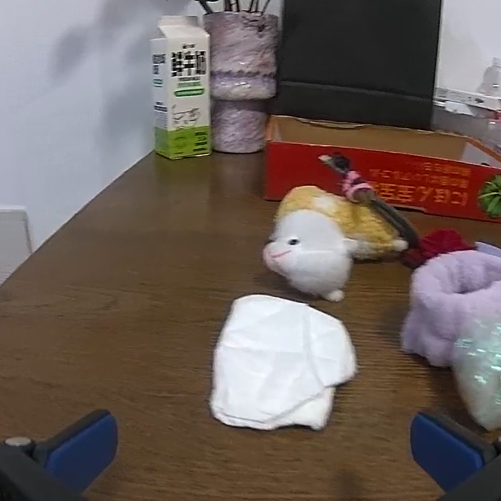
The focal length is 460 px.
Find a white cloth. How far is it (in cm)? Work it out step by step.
Location: (283, 355)
Endpoints: (214, 356), (353, 374)
Size in pixels = sqrt((353 - 214)**2 + (374 - 356)**2) = 140 px
True size ~ 7.8 cm
Distance = focal length * true size / size in pixels = 460 * 7.8 / 140 = 25.6 cm
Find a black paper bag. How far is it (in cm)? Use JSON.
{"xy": [358, 49], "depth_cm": 64.1}
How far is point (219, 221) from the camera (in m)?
0.468
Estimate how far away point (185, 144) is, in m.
0.694
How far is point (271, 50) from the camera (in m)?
0.663
